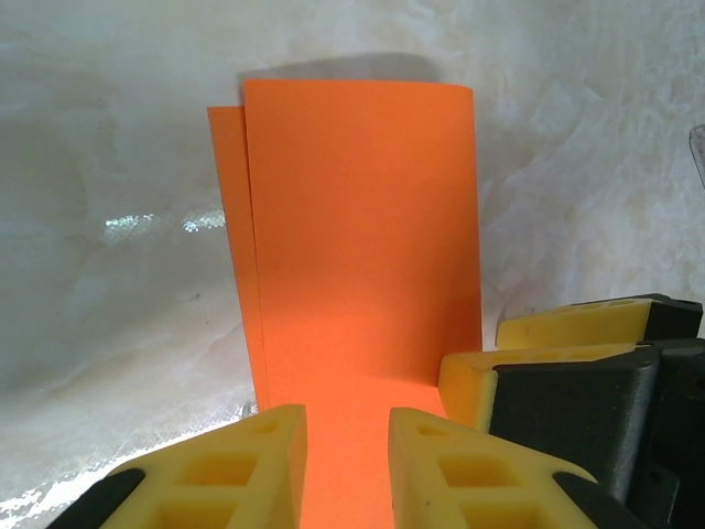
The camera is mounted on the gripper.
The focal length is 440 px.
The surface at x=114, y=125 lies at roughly 11 centimetres from the camera.
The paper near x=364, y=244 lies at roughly 15 centimetres from the camera.
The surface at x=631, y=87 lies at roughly 26 centimetres from the camera.
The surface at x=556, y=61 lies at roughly 21 centimetres from the camera.
